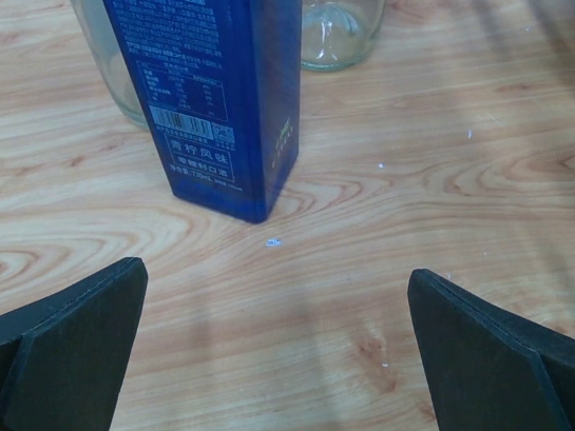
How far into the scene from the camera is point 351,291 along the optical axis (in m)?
0.23

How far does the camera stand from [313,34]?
0.31 metres

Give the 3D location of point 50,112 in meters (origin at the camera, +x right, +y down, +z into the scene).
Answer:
(-0.161, -0.070, 0.303)

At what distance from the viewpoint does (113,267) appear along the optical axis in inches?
5.27

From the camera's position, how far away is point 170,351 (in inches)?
8.53

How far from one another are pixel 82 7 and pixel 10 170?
4.62 inches

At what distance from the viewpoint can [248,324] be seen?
22.4 cm

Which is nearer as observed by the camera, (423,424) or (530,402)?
(530,402)

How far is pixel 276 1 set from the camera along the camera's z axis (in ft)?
0.54

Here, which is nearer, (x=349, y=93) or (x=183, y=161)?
(x=183, y=161)

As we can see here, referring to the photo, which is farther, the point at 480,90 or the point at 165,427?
the point at 480,90

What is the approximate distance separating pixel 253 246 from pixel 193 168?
0.175ft

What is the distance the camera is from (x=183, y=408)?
20.3 cm

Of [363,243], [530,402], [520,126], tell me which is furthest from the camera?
[520,126]

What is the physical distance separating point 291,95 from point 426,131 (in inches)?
4.40

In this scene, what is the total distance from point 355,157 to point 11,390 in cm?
23.2

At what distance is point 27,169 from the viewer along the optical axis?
277 millimetres

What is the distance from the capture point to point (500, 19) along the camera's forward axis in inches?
13.97

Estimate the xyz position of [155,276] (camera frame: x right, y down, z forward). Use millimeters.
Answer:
(-70, 32, 238)

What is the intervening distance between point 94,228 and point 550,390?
9.34 inches

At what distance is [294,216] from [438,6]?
0.23 meters

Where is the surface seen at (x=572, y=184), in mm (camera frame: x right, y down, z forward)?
(168, -18, 269)

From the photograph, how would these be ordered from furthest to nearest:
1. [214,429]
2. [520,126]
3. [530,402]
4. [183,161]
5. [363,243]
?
[520,126] → [363,243] → [183,161] → [214,429] → [530,402]
